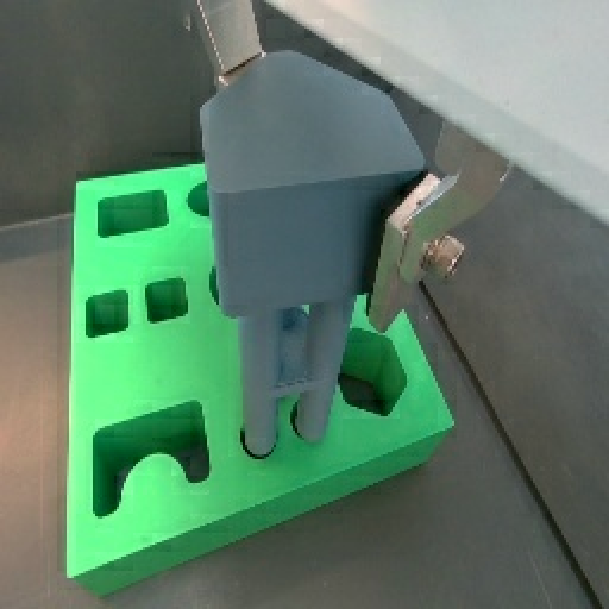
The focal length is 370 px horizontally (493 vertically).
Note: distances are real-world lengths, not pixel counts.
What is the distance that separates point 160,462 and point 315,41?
32.7 centimetres

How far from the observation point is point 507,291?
31.0 centimetres

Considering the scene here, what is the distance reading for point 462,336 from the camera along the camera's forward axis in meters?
0.327

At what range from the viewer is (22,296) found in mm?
306

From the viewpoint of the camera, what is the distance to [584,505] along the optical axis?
25.5 centimetres

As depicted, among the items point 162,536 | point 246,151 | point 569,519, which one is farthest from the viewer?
point 569,519

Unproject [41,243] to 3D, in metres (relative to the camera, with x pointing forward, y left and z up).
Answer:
(0.334, 0.233, 0.041)

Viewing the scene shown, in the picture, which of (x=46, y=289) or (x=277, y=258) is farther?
(x=46, y=289)

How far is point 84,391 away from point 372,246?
0.190 metres

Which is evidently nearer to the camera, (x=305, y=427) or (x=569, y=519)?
(x=305, y=427)

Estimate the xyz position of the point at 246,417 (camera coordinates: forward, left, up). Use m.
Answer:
(0.196, 0.027, -0.045)

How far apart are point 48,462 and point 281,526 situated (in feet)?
0.527

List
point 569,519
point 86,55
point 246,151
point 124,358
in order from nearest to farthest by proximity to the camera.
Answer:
point 246,151, point 124,358, point 569,519, point 86,55

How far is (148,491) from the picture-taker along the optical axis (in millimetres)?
201

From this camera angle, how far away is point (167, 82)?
339 millimetres

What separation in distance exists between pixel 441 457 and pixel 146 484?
0.211 meters

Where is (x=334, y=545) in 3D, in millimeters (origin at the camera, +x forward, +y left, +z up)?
(246, -24, -121)

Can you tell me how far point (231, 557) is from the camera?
23.5cm

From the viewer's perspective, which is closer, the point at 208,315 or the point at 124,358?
the point at 124,358

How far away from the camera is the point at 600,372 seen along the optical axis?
0.262m

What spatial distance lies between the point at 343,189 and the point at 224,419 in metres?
0.152

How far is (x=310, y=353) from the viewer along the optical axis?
0.176m

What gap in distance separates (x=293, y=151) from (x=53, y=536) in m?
0.238
